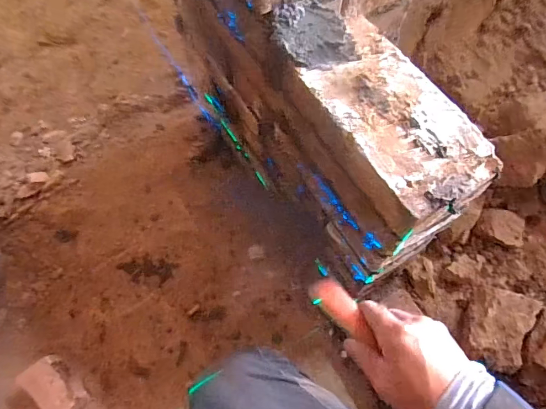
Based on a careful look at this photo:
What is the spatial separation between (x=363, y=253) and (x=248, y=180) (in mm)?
453

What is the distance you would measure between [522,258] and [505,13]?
0.55m

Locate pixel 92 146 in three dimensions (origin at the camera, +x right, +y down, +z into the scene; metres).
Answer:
(-0.410, -0.131, 0.947)

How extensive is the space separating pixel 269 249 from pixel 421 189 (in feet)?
1.64

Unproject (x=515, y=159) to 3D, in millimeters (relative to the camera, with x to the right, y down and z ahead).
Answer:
(470, -87, 808)

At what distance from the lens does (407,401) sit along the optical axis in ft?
1.15

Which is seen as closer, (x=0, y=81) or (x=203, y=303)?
(x=203, y=303)

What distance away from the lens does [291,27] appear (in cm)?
44.1

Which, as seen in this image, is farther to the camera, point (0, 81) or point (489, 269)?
point (0, 81)

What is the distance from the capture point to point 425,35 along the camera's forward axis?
0.86 m

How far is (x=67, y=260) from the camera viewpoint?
2.735ft

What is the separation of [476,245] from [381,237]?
0.51 metres

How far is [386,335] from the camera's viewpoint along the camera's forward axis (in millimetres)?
376

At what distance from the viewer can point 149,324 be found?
2.582 feet

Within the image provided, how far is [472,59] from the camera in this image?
945 mm

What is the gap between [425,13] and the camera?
83.2 centimetres

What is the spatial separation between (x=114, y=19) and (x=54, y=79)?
237 mm

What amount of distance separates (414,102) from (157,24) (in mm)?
885

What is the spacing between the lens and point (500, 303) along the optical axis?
73.6 centimetres

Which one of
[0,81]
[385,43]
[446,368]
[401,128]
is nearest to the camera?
[446,368]

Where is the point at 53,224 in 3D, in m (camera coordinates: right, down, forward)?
(-0.450, 0.042, 0.850)

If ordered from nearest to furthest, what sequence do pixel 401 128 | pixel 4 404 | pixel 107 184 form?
1. pixel 401 128
2. pixel 4 404
3. pixel 107 184
